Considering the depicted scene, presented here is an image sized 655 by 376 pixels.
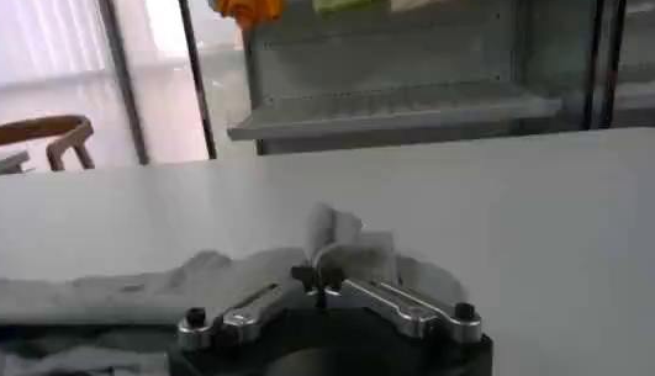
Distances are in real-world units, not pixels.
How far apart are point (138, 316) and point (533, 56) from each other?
136.2 centimetres

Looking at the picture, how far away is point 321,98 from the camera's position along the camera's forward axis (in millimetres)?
1454

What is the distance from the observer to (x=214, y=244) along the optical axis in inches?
14.54

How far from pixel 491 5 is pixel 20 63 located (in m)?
2.076

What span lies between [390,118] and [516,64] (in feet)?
1.824

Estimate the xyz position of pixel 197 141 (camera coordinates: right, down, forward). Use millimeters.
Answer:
(-603, -217, 1869)

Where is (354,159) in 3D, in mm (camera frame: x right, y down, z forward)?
(37, -39, 569)

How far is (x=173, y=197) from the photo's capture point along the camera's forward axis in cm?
50.4

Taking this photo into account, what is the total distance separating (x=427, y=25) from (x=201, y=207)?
3.838 feet

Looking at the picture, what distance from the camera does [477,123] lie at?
1.418m

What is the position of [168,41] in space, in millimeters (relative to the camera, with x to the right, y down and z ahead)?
(-691, -636, 1731)

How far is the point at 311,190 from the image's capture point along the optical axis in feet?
1.559

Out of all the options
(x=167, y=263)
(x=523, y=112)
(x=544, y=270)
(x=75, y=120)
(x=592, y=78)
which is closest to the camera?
(x=544, y=270)

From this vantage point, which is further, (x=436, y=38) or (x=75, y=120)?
(x=75, y=120)

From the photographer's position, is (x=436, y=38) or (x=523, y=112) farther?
(x=436, y=38)

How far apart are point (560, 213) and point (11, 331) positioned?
0.423m

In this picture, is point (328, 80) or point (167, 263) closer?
point (167, 263)

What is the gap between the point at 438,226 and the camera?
35.9cm

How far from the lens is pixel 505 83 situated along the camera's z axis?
1.351m

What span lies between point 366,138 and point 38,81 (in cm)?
162.8

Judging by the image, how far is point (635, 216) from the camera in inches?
13.49

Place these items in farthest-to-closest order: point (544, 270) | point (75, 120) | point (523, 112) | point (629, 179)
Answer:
1. point (75, 120)
2. point (523, 112)
3. point (629, 179)
4. point (544, 270)

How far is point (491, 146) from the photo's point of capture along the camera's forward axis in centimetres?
56.2
